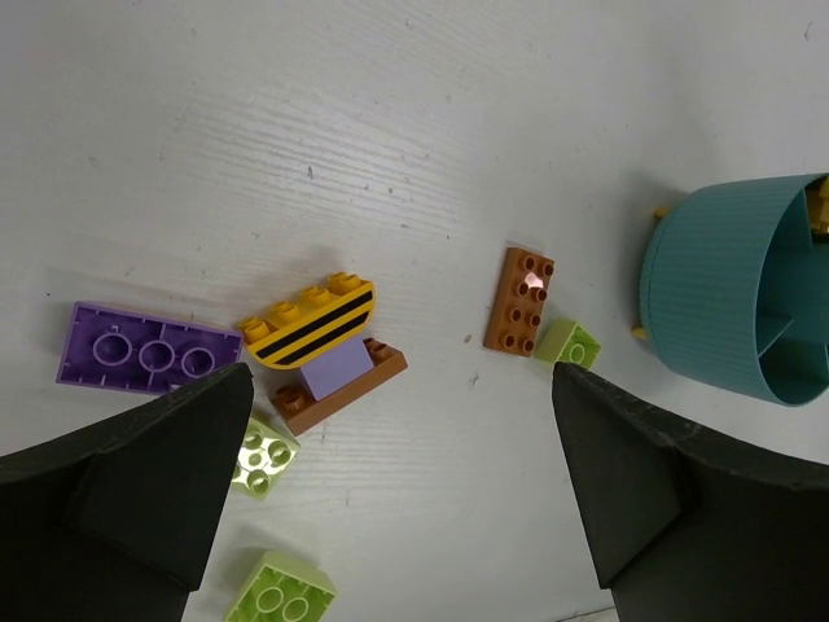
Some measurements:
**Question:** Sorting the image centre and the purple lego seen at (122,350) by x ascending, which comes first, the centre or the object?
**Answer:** the object

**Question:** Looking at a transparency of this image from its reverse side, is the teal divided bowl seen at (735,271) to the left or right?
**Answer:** left

